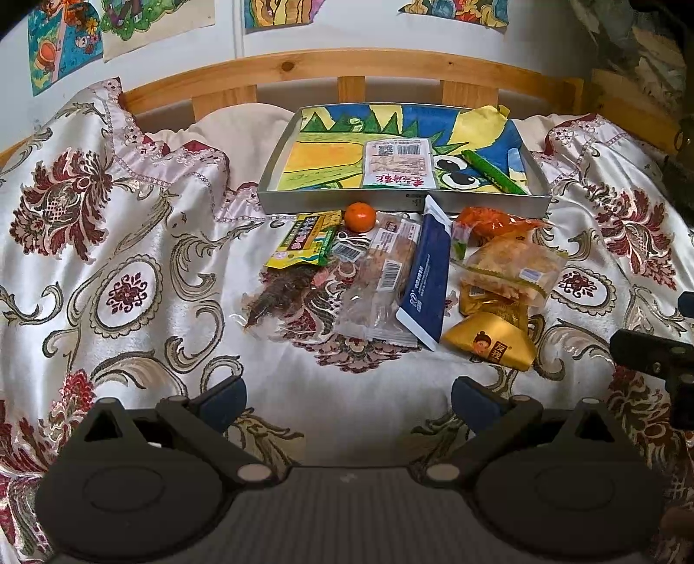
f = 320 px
Are the camera and the bedspread at <130, 260> separated by more than 42 centimeters? No.
depth of point <217, 51>
Give it in centimetres. Roughly is fine. Digits only. 43
does point <312, 281> sit further than 51 centimeters away from the lens No.
